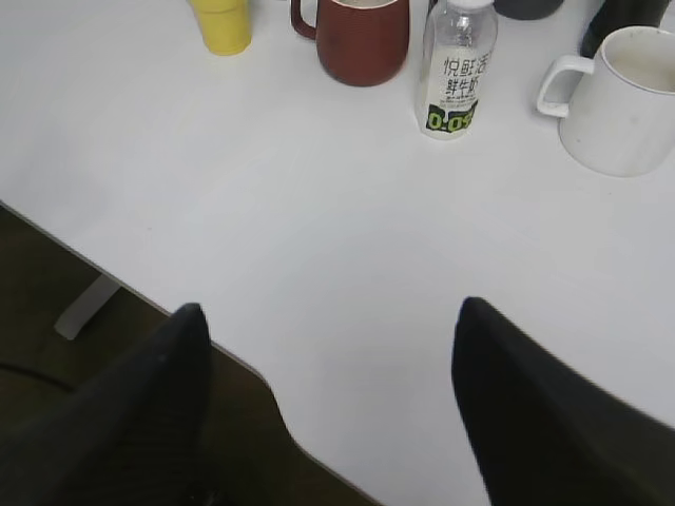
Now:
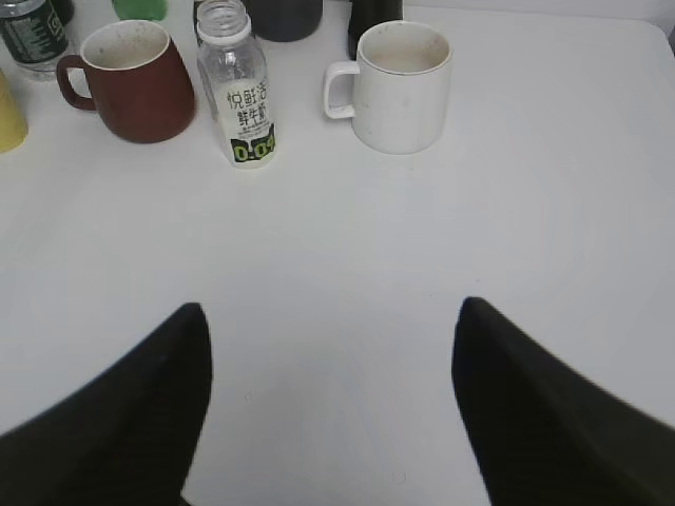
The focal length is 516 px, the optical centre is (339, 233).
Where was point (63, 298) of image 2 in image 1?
[236, 203]
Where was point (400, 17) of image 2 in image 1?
[657, 24]
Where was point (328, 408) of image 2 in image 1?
[436, 400]
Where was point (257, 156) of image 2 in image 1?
[449, 129]
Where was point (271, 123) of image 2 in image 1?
[476, 100]
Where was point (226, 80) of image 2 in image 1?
[450, 44]
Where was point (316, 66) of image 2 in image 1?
[541, 53]
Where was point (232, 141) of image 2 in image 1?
[430, 107]
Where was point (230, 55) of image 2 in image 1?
[464, 19]
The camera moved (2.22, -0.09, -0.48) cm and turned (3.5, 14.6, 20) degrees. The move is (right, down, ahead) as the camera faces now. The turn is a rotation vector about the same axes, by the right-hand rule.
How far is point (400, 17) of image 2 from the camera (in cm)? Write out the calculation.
Same point in image 1: (657, 24)
Lens distortion: small
Without the rotation = (657, 24) rotated by (-3.5, -14.6, -20) degrees = (423, 14)
Shift in x = 423 − 400 = 23 px
Pixels from centre = 423 − 339 = 84 px
Depth = (focal length × move right − pixels from centre × move ahead) ÷ shift = (516 × 2.22 − 84 × (-0.48)) ÷ 23 = (1145.52 − (-40.32)) ÷ 23 = 1185.84 ÷ 23 = 51.6 cm
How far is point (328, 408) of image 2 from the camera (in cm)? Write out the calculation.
Same point in image 1: (436, 400)
Lens distortion: small
Without the rotation = (436, 400) rotated by (-3.5, -14.6, -20) degrees = (363, 409)
Shift in x = 363 − 328 = 35 px
Pixels from centre = 363 − 339 = 24 px
Depth = (focal length × move right − pixels from centre × move ahead) ÷ shift = (516 × 2.22 − 24 × (-0.48)) ÷ 35 = (1145.52 − (-11.52)) ÷ 35 = 1157.04 ÷ 35 = 33.1 cm
